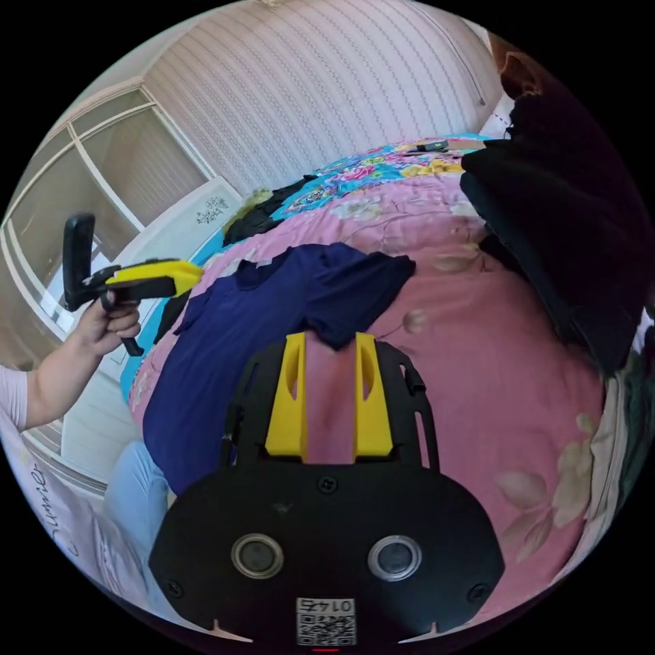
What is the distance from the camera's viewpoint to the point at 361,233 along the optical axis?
318mm

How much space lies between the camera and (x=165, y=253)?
101.4cm

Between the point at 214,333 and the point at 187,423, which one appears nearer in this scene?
the point at 187,423

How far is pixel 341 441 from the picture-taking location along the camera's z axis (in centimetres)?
15.4

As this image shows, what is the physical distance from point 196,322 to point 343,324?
455 millimetres

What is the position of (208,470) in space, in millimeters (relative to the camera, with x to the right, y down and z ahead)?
(-162, 191, 196)

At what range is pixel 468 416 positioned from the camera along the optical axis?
0.375 ft

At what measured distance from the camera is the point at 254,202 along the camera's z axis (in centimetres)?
102.6

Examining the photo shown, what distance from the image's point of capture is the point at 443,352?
152 mm

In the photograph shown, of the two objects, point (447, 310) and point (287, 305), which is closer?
point (447, 310)

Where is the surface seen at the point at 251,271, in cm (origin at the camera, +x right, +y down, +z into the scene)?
(-19.4, -16.0, 46.6)

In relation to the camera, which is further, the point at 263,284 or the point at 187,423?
the point at 263,284

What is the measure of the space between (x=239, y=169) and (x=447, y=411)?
2.137m

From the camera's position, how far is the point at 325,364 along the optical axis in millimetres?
206

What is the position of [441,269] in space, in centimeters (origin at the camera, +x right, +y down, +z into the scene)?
(14.6, -7.9, 20.9)

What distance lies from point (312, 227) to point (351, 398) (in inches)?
16.45

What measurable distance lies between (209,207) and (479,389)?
77.11 inches

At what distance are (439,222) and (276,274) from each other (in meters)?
0.327

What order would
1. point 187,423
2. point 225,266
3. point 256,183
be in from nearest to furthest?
point 187,423
point 225,266
point 256,183

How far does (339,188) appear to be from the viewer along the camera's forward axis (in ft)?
1.947

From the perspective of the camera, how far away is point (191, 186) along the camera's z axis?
1.245m

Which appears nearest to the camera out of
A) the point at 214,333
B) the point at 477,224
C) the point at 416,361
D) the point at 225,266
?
the point at 416,361

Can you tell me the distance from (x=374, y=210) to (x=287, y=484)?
0.442 m
